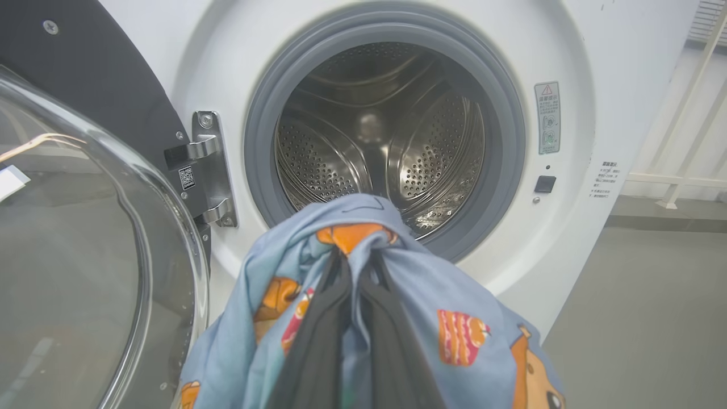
1. Is the surface at (606, 66) or the surface at (304, 102) the nearer one?
surface at (606, 66)
2. So how far away from us is the surface at (110, 17) in this picture in inches? A rough figure will do.
7
3. What's the range from the camera to the surface at (358, 115) in inches? A rough figure will do.
24
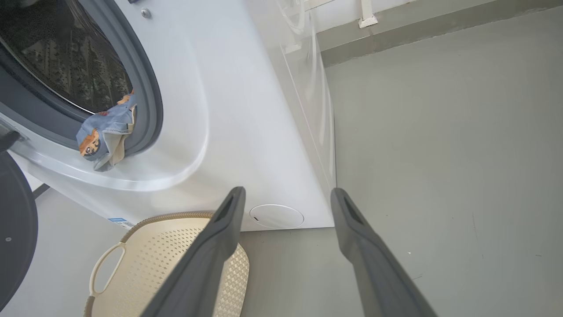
4. Is the surface at (158, 255) or the surface at (159, 77) the nearer one?
surface at (159, 77)
5. So how far away from us is the surface at (47, 150) in this picture in inches? A rough figure will do.
15
6. What's the range from the camera to the surface at (141, 257) in inches? A rough figure will do.
19
